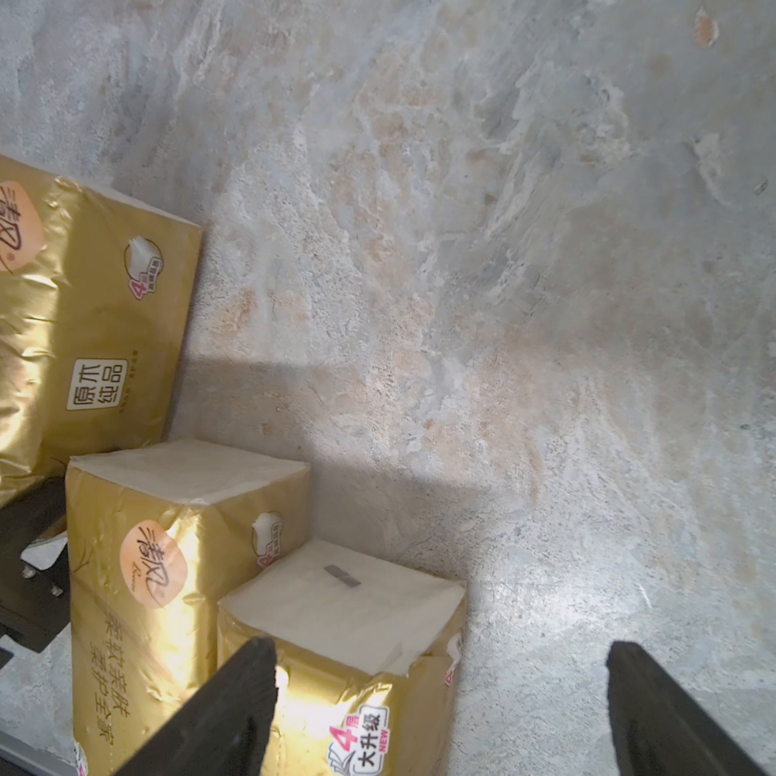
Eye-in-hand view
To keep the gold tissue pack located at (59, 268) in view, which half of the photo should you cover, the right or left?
Right
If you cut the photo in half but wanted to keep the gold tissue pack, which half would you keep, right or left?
Left
